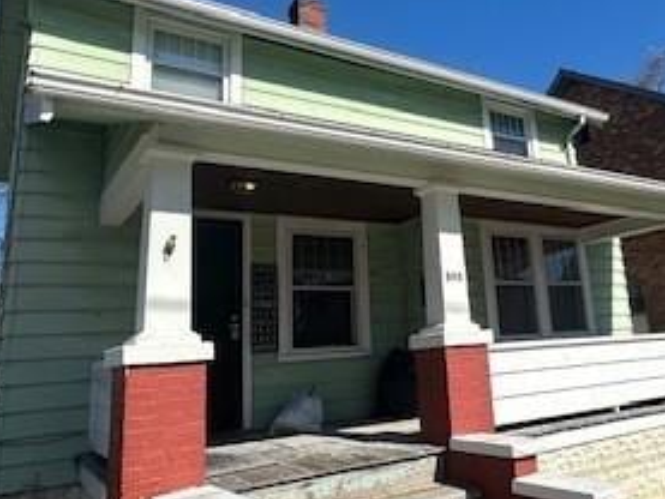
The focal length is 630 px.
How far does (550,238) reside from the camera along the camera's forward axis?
29.3 ft

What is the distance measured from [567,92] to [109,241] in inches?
550

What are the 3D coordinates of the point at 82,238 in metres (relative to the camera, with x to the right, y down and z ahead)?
(-2.13, -0.13, 6.15)

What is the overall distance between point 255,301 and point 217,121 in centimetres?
310

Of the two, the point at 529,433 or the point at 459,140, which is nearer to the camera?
the point at 529,433

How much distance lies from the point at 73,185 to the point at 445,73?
5196mm

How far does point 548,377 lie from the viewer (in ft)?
18.9

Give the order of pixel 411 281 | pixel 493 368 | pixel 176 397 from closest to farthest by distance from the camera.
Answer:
1. pixel 176 397
2. pixel 493 368
3. pixel 411 281

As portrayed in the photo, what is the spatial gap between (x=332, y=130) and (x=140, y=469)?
2.61 meters

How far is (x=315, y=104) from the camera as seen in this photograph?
809 centimetres

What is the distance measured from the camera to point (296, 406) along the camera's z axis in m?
6.74

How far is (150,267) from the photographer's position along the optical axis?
169 inches

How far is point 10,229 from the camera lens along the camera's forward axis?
6.03m

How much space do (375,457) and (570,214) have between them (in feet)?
15.0

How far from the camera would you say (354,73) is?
333 inches

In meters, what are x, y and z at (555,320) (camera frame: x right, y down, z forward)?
(3.31, 1.02, 8.83)

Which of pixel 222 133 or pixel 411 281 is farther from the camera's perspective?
pixel 411 281

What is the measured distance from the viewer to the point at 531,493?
4162mm

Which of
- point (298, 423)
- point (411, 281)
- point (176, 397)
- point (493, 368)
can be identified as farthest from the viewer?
point (411, 281)

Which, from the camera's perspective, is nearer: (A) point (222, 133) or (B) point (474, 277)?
(A) point (222, 133)

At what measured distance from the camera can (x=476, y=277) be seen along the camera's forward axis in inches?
334

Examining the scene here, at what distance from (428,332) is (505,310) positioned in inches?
147

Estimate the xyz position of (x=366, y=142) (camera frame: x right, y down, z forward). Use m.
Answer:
(0.31, -0.86, 4.98)
